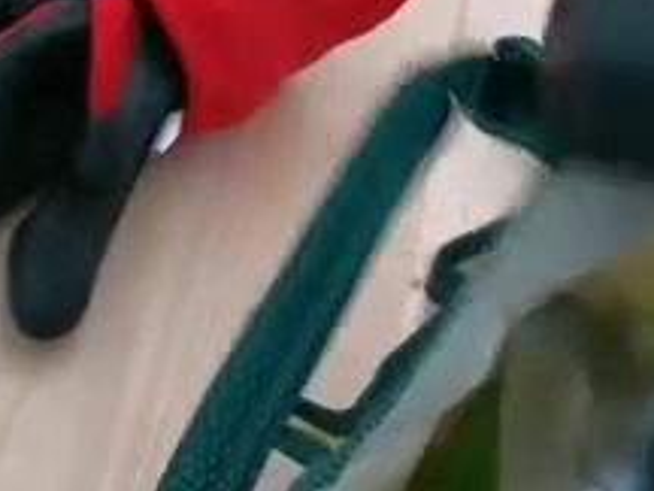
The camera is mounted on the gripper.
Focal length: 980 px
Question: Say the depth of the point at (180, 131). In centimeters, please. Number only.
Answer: 27.7

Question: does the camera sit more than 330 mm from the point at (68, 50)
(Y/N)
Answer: N

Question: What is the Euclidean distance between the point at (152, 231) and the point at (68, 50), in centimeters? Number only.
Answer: 5.9

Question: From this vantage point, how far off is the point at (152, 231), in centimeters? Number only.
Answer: 28.3

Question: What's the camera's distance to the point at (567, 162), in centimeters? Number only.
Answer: 12.8

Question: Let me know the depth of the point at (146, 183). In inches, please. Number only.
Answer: 11.5

